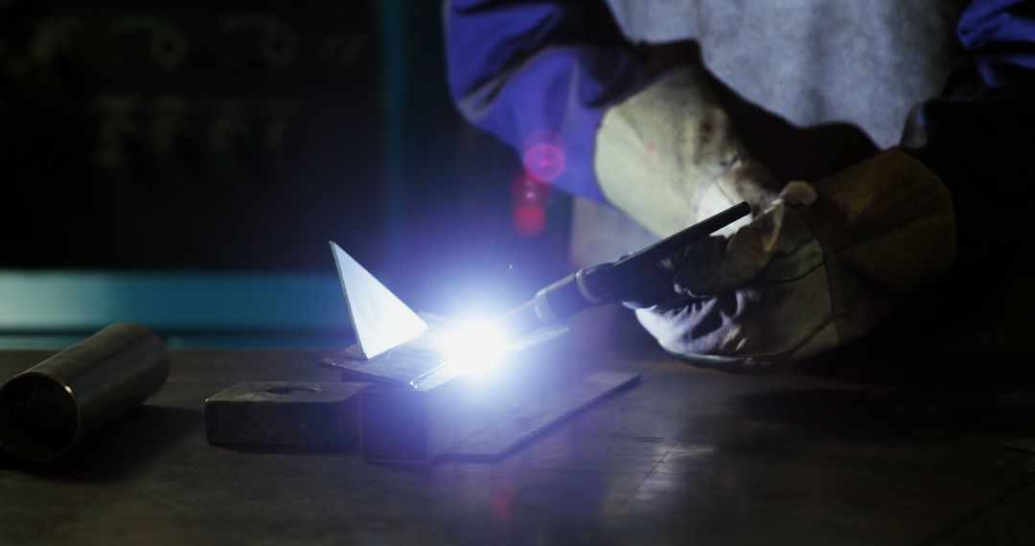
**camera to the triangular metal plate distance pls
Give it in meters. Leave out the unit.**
1.5

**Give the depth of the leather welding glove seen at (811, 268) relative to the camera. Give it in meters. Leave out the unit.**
1.6

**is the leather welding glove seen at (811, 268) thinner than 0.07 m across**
no

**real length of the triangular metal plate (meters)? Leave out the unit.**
0.1

